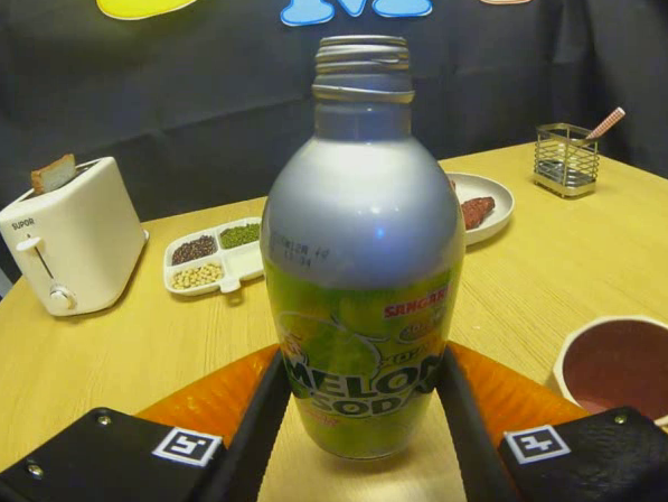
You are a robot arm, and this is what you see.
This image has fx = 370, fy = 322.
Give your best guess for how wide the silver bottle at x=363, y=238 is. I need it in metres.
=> approximately 0.056 m
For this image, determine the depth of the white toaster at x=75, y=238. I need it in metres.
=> approximately 0.302 m
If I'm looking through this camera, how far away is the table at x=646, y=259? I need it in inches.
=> approximately 11.6 in
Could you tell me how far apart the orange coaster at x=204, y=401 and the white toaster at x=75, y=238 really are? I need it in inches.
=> approximately 13.3 in
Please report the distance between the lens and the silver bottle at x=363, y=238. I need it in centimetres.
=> approximately 8.4 cm
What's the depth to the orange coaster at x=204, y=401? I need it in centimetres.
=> approximately 9.2 cm
